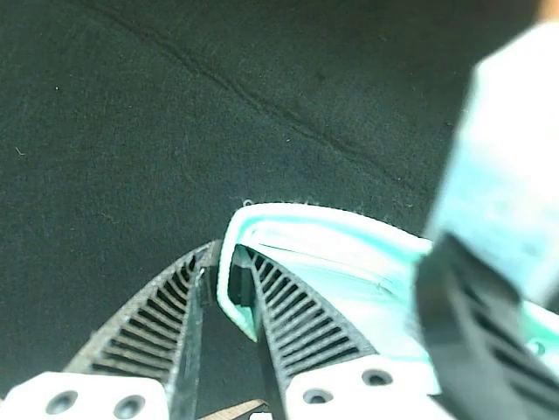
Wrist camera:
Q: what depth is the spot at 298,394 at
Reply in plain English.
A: From the viewpoint of this photo, the spot at 298,394 is 7.2 centimetres away.
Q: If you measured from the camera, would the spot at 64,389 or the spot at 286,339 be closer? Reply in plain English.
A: Measured from the camera, the closer of the spot at 64,389 and the spot at 286,339 is the spot at 64,389.
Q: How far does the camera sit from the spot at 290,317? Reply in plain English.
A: Relative to the camera, the spot at 290,317 sits at a depth of 9.9 centimetres.
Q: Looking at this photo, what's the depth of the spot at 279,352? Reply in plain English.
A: The camera sees the spot at 279,352 at a depth of 8.8 centimetres.
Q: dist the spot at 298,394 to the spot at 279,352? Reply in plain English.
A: The distance separating the spot at 298,394 and the spot at 279,352 is roughly 1.6 centimetres.
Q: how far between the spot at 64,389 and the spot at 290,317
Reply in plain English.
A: As the crow flies, the spot at 64,389 to the spot at 290,317 is 5.0 centimetres.
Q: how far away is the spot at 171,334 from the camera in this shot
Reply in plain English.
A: Judging by eye, the spot at 171,334 is 9.3 centimetres from the camera.
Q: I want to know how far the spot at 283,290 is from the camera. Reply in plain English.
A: The spot at 283,290 sits 11.0 centimetres from the camera.
